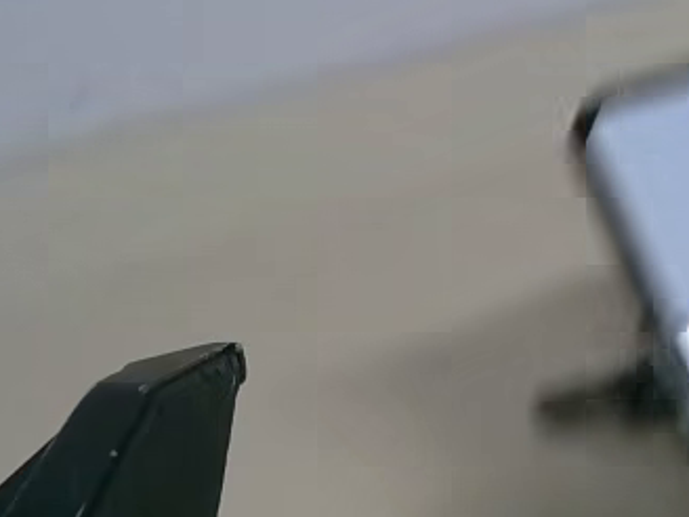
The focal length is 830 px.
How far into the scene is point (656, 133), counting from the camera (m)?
I'd estimate 0.184 m.
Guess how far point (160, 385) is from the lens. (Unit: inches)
Point (160, 385) sits about 3.2 in away.
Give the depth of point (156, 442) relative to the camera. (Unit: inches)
Roughly 3.0 in from the viewpoint.
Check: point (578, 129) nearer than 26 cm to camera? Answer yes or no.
yes
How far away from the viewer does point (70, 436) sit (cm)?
Looks like 7.4 cm.
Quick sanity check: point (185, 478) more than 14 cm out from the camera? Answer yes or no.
no
